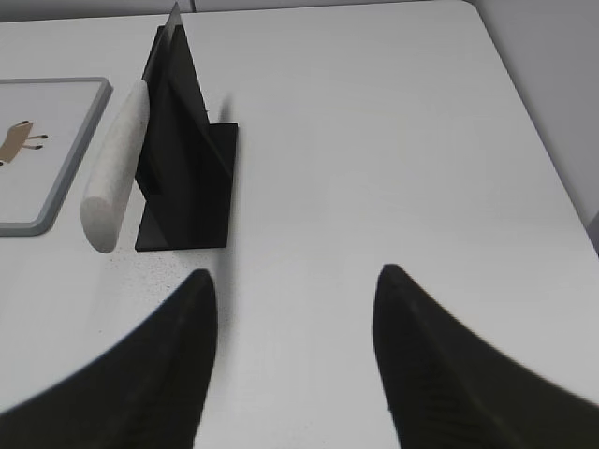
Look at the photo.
[INFO] the handle lateral side relative to the gripper: left
[INFO] forward gripper travel left to the black stand @ [185, 168] (mm): 263
[INFO] fingers to the handle forward along the gripper's pointing direction (mm): 123
